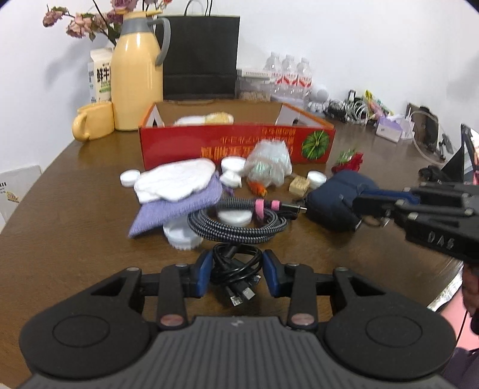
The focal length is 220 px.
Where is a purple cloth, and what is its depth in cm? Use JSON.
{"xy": [153, 214], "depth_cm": 22.2}
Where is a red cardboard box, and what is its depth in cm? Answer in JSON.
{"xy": [308, 139], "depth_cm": 35.5}
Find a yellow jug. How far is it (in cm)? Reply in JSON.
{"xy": [137, 59], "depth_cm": 40.1}
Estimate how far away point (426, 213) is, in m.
0.118
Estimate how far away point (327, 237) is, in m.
0.230
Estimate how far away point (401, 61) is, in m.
0.781
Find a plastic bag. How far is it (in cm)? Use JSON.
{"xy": [268, 162], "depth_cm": 27.1}
